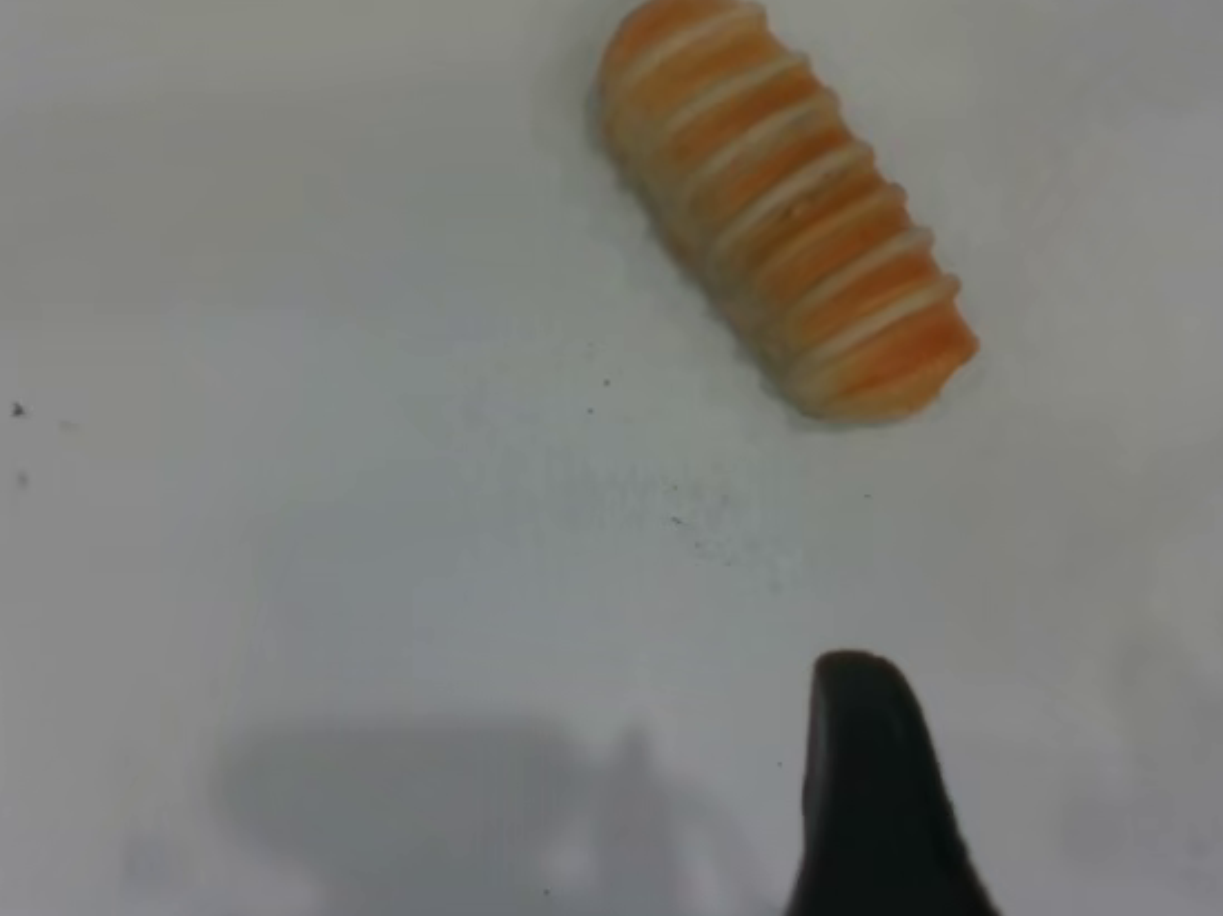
Please work out how wide the bread at pixel (789, 197) is.
Options: 0.6 inches | 2.5 inches | 0.3 inches | 1.2 inches
2.5 inches
The bread at pixel (789, 197), length end to end?
Options: 5.7 inches | 9.0 inches
5.7 inches
